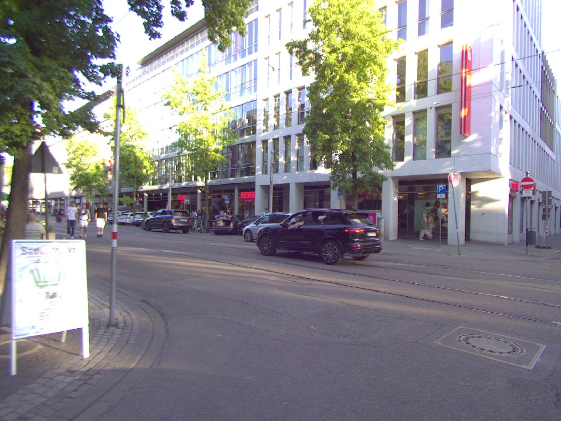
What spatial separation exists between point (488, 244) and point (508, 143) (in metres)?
6.93

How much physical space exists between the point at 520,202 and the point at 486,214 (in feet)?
25.2

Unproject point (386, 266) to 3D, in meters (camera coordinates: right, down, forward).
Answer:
(3.19, 1.61, 10.23)

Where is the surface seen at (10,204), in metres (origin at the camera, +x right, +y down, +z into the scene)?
(-5.50, -0.11, 7.22)

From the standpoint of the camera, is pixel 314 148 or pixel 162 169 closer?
pixel 314 148

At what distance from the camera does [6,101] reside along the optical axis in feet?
20.3

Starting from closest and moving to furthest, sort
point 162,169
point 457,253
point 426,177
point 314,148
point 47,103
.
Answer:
point 47,103 → point 457,253 → point 314,148 → point 426,177 → point 162,169

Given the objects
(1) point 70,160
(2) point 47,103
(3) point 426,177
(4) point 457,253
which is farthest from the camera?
(1) point 70,160

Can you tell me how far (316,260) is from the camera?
1109 centimetres

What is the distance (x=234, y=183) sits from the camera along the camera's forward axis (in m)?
32.7

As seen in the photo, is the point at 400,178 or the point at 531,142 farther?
the point at 531,142

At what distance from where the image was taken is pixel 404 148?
2043cm

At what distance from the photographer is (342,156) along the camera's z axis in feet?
59.6

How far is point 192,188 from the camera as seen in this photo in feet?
139

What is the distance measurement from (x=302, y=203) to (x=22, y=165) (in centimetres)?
2462

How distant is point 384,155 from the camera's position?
19.0m

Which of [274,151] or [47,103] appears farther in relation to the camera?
[274,151]

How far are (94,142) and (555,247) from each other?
52.5m

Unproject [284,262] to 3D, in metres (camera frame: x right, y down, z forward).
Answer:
(0.13, 1.54, 10.62)

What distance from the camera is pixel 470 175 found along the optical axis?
20839 mm

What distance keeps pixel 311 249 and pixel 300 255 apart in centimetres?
123

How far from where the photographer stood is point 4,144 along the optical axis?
6.94m

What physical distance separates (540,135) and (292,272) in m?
33.1
